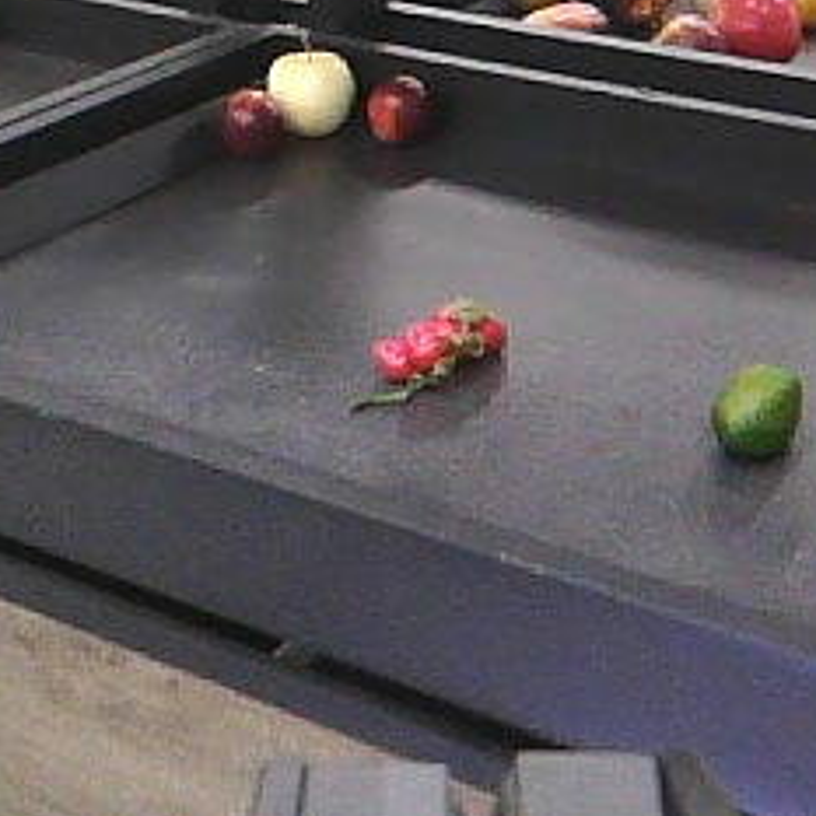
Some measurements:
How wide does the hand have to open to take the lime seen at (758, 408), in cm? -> 5.4 cm
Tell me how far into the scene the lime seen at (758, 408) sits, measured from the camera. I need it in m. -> 1.042 m
